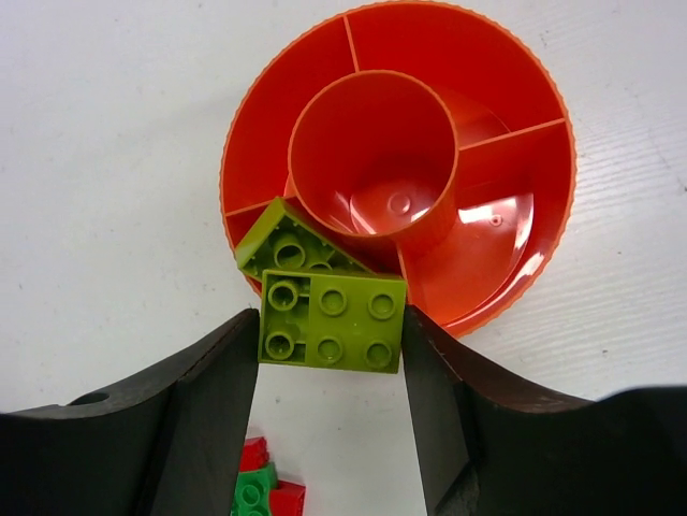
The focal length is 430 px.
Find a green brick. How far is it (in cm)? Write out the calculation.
Location: (330, 319)
Endpoints: (328, 367), (335, 273)
Apparent size = sqrt((335 - 328)**2 + (367 - 273)**2) = 94 px
Physical size ~ 3.1 cm
Distance from the camera = focal length * physical size / apparent size = 430 * 3.1 / 94 = 14.2 cm
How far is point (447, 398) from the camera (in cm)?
8.2
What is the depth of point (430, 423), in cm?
9.8
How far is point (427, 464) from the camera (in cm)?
10.2
